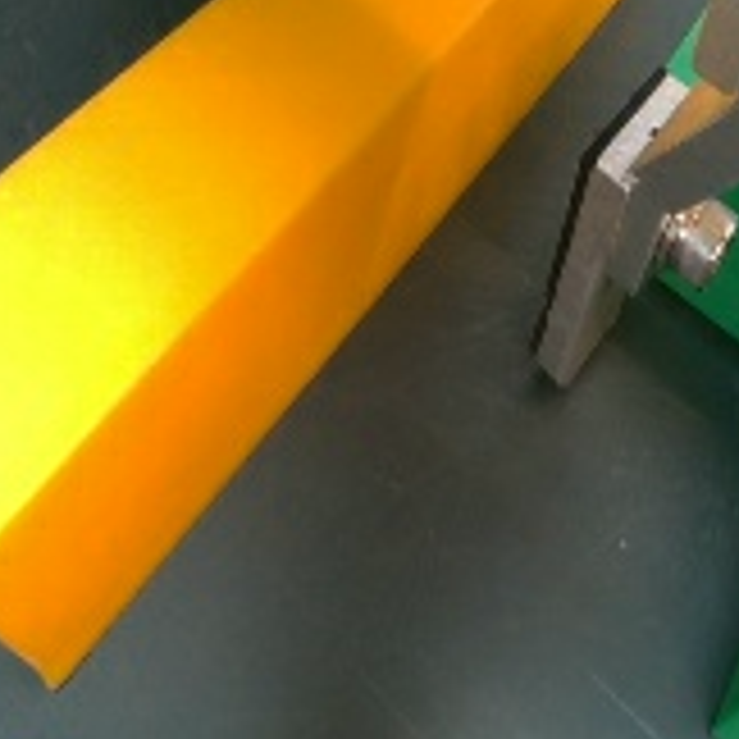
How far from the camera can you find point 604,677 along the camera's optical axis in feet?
0.376

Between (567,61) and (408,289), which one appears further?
(567,61)

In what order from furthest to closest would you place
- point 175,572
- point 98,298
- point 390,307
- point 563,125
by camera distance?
point 563,125, point 390,307, point 175,572, point 98,298

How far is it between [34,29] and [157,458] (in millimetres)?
81

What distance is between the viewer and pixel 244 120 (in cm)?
11.0

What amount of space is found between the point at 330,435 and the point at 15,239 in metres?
0.058

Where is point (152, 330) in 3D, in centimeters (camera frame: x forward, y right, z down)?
(9.4, -2.9, -0.4)

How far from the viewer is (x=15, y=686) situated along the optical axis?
11.1cm

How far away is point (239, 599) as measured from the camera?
11.8 centimetres

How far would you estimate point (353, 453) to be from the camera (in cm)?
12.9

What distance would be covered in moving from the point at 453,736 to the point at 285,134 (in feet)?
0.242

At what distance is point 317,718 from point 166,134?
0.234 feet

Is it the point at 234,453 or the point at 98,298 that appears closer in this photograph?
the point at 98,298

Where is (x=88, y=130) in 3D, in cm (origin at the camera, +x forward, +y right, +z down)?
(10.9, -4.4, -2.8)

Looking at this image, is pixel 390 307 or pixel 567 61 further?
pixel 567 61

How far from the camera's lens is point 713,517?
0.126 m

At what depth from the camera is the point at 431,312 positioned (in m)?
0.142

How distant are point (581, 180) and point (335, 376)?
5.2 centimetres

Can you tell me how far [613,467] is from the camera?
0.425ft

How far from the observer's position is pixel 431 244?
14.9cm

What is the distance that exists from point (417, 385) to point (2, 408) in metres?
0.072

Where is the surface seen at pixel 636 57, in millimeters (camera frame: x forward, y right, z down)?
(175, 66, -58)

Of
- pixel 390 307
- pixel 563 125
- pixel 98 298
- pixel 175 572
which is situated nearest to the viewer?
pixel 98 298
